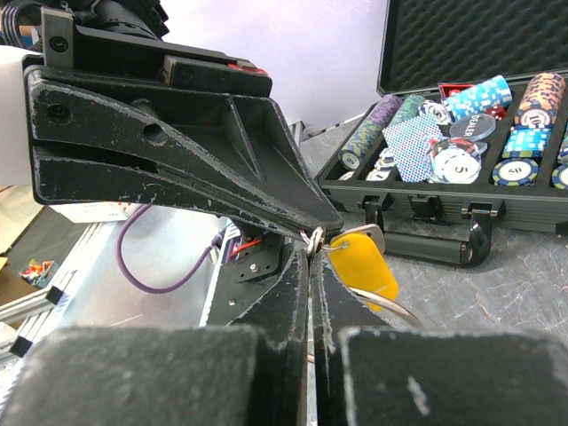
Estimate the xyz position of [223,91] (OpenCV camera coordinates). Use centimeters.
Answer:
(-2.8, -5.6, 18.0)

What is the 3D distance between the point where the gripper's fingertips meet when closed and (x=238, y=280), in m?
0.387

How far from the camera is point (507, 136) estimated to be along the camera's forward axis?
389 millimetres

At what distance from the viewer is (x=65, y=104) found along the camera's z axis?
141 mm

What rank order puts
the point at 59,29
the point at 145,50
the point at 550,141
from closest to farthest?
the point at 59,29
the point at 145,50
the point at 550,141

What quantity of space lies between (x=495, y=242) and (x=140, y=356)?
1.331ft

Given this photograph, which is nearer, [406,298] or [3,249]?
[406,298]

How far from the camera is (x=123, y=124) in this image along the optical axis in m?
0.147

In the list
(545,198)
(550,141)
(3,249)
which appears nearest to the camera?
(545,198)

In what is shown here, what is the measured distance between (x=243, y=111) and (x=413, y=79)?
453 millimetres

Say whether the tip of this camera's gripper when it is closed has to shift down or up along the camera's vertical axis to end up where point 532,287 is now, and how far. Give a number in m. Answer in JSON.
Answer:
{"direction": "down", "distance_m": 0.049}

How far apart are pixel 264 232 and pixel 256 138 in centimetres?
37.8

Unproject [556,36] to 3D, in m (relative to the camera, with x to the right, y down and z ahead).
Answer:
(0.332, -0.215, 0.439)

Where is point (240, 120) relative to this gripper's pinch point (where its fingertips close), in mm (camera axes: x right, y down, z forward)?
(-30, -59, 27)

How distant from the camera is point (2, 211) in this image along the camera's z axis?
420.4 cm

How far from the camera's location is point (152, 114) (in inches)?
6.25

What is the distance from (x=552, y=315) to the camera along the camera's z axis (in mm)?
295

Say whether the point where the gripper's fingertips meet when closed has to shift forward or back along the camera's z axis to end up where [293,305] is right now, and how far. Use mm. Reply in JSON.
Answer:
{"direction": "back", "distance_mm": 59}

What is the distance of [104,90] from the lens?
0.494ft

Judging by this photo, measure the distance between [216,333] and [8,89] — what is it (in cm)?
16.3

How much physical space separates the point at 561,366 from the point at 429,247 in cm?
37.4

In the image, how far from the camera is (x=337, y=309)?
0.286 ft

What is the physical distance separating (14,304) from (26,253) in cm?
337.6

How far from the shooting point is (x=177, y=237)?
27.94 inches

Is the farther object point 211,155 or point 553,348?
point 211,155

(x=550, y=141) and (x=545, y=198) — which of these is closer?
(x=545, y=198)

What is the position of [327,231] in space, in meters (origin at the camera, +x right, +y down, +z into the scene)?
(0.018, 0.007, 0.152)
